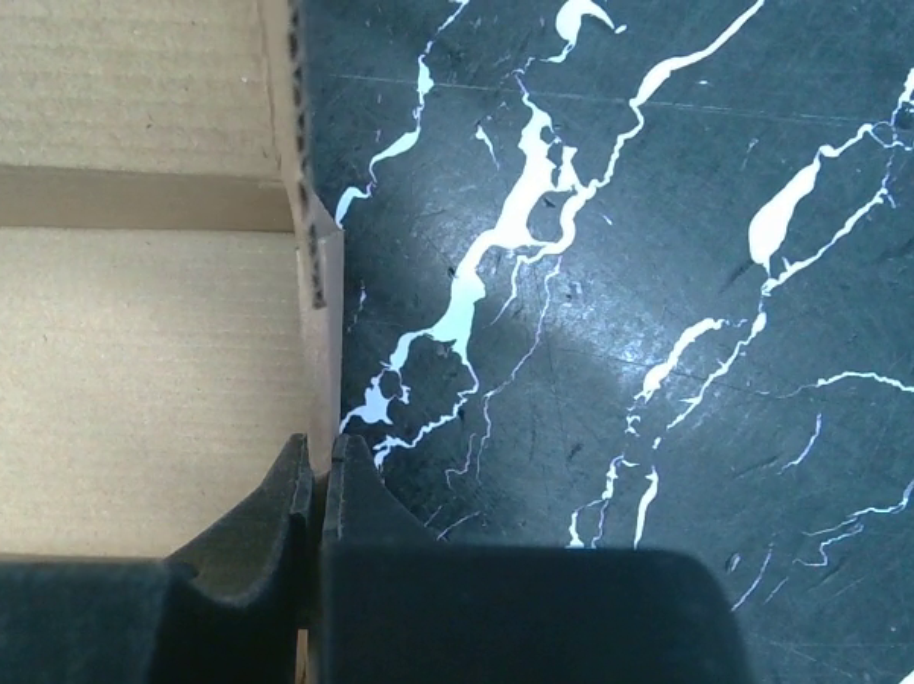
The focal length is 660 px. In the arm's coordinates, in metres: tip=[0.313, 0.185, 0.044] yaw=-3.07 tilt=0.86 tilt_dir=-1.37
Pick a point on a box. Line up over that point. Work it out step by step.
Box: at (26, 335)
Spot straight below the gripper: (346, 434)
Error right in the image ≈ -0.080 m
Error up in the image ≈ 0.027 m
Image right, in the arm's axes = (cos(yaw), sin(yaw)) = (cos(-3.07), sin(-3.07)) = (-0.997, -0.072)
Image up, in the arm's axes = (-sin(yaw), cos(yaw)) = (0.072, -0.997)
Move = error right · image right + error up · image up = -0.080 · (-0.997, -0.072) + 0.027 · (0.072, -0.997) = (0.082, -0.021) m
Target = tip + move = (0.313, 0.185) + (0.082, -0.021) = (0.395, 0.164) m
Length of the move = √(0.082² + (-0.021)²) = 0.085 m
Already lined up (within 0.02 m)? 0.085 ≥ 0.02, so no
